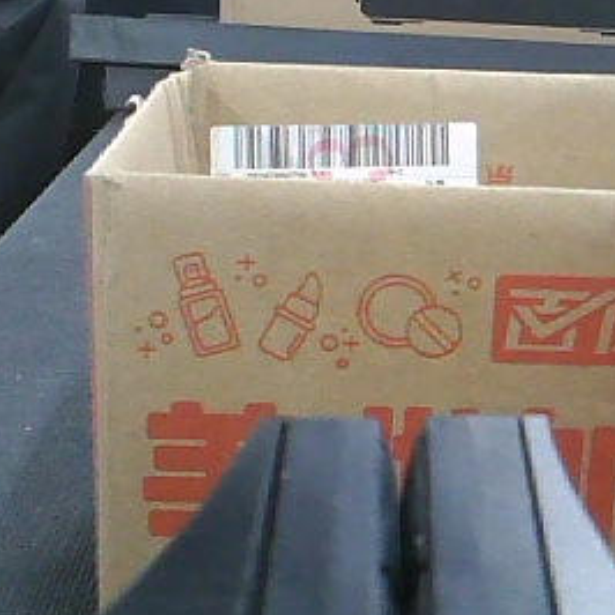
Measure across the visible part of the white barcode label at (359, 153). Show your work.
Actual size: about 9.5 cm
Opposite edges: (211, 153), (477, 153)
Size in the image = 477 - 211 = 266 px
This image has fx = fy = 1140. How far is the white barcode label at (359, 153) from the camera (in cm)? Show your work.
Distance = focal length * actual size / size in the image = 1140 * 9.5 / 266 = 40.7 cm
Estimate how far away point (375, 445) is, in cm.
9.5
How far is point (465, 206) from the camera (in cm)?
26.7
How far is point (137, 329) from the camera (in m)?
0.271
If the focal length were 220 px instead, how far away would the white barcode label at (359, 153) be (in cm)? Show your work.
Distance = focal length * actual size / size in the image = 220 * 9.5 / 266 = 7.9 cm
